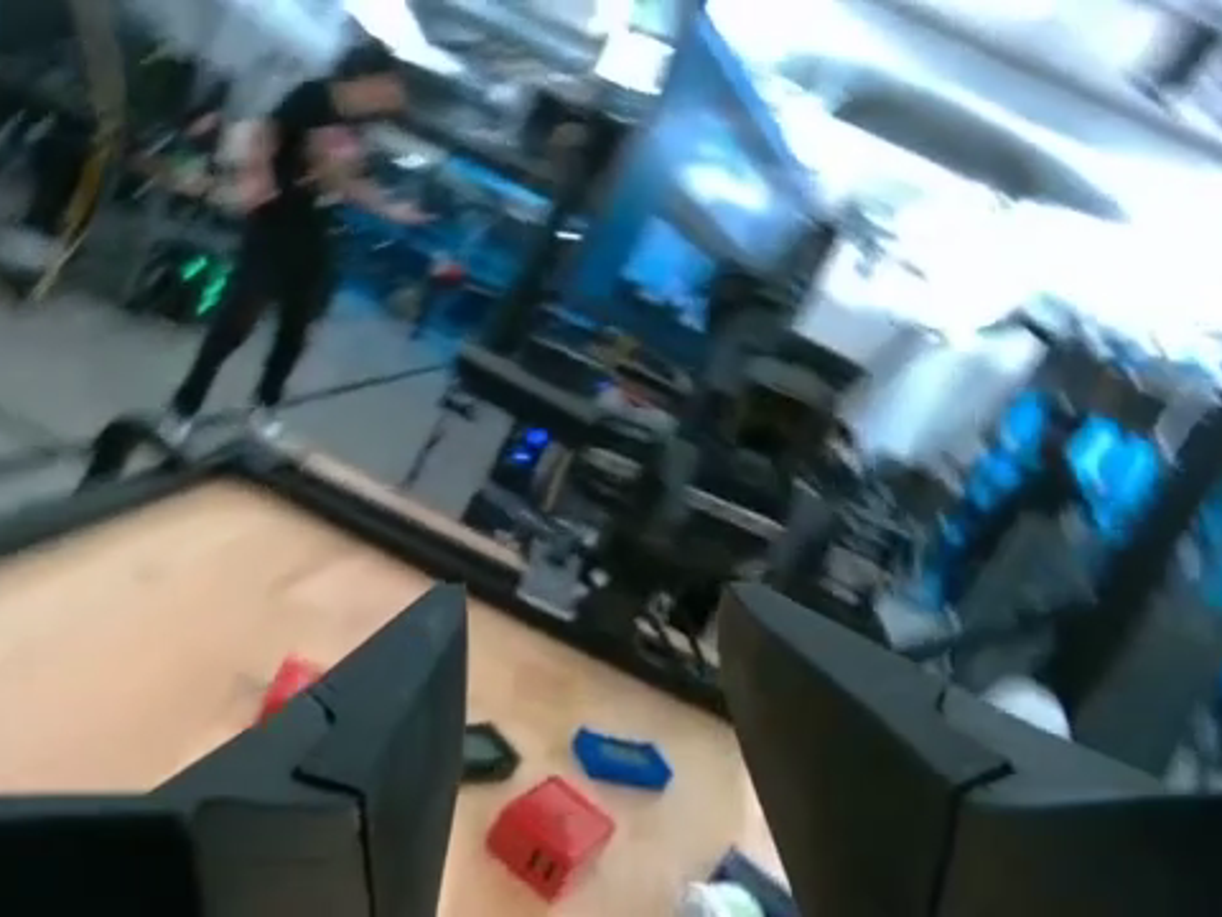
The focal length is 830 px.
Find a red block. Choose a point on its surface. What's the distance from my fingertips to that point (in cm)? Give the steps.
Where the fingertips would meet: at (589, 611), depth ≈ 11.0 cm
Red block: at (553, 829), depth ≈ 41.6 cm
Ahead = object depth − fingertip depth = 41.6 − 11.0 = 30.6 cm
Right of the fingertips ≈ 1.0 cm
Down from the fingertips ≈ 16.4 cm
Distance = √(ahead² + right² + down²) = √(30.6² + 1.0² + 16.4²) = 34.7 cm
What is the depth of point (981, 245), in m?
3.96
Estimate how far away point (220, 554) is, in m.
0.59
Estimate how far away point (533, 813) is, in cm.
42.1
